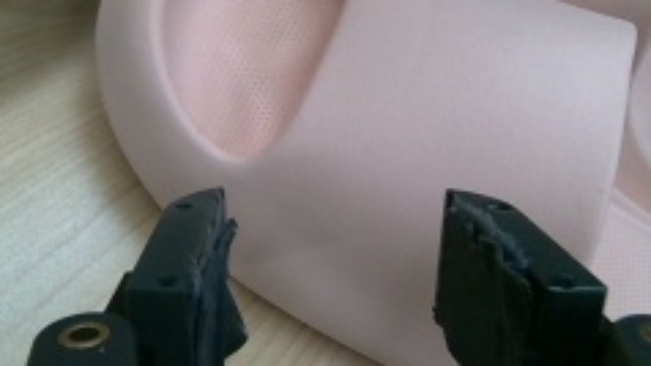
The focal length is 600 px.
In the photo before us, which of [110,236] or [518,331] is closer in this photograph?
[518,331]

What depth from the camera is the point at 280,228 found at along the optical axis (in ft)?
0.506

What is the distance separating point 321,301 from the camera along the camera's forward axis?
0.163m

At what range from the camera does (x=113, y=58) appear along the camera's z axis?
0.516ft

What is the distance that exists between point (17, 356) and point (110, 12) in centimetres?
9.2

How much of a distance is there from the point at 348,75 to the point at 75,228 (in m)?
0.083

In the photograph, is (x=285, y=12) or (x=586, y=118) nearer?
(x=586, y=118)

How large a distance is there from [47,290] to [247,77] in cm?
8.1

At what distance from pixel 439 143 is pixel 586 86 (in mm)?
42

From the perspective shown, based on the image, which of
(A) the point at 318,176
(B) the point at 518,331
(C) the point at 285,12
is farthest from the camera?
(C) the point at 285,12

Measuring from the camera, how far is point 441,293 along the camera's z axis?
0.365 feet

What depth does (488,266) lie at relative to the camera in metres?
0.090

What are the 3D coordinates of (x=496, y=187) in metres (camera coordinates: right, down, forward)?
(0.041, 0.001, 0.148)

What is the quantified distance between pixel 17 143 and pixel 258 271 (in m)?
0.076

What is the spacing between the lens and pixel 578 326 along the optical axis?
0.077 m

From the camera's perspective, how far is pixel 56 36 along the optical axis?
0.586ft

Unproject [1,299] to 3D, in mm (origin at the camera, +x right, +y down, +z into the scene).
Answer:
(-81, 29, 140)

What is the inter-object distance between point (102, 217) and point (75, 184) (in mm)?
12

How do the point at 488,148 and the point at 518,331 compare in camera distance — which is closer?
the point at 518,331

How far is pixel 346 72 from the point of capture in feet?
0.498

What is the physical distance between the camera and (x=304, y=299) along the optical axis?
0.164 m

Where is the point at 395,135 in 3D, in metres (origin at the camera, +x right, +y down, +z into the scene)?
(0.017, -0.011, 0.148)

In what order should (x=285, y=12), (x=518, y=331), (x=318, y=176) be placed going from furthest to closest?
(x=285, y=12), (x=318, y=176), (x=518, y=331)
